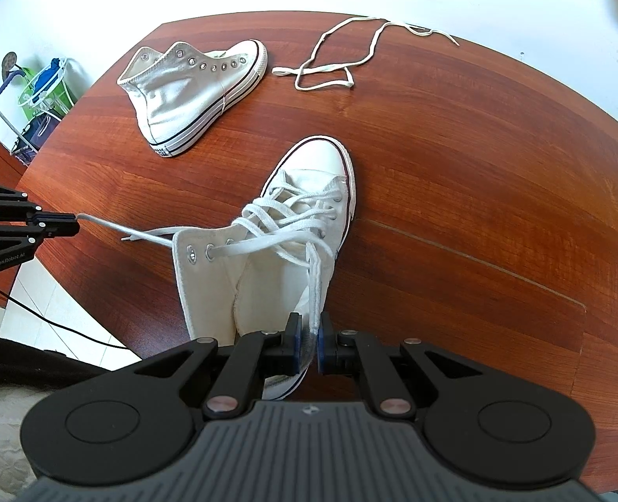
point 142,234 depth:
303 millimetres.
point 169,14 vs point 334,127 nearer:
Point 334,127.
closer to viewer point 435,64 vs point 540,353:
Point 540,353.
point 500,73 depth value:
362 millimetres.
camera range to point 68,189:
368 millimetres.
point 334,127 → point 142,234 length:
261 millimetres.
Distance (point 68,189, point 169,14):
631 millimetres.
